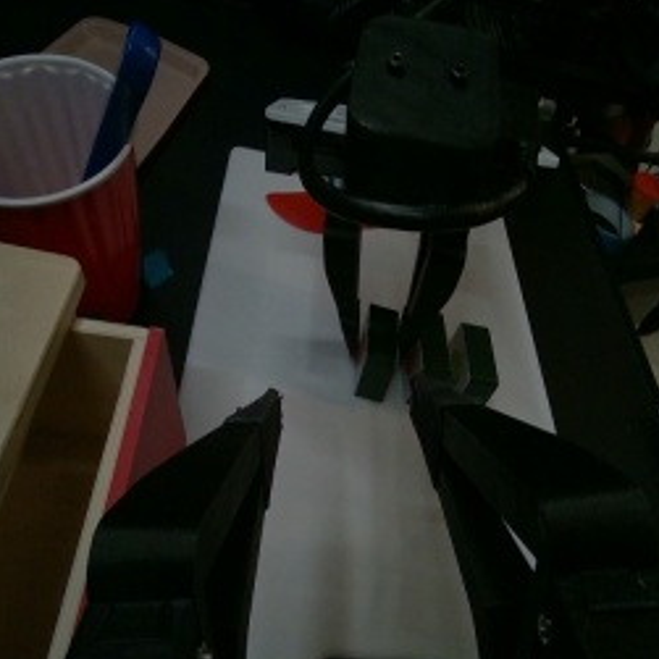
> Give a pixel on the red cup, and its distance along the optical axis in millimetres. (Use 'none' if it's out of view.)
(72, 166), 259 millimetres
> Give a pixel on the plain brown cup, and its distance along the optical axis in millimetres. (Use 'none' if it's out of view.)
none
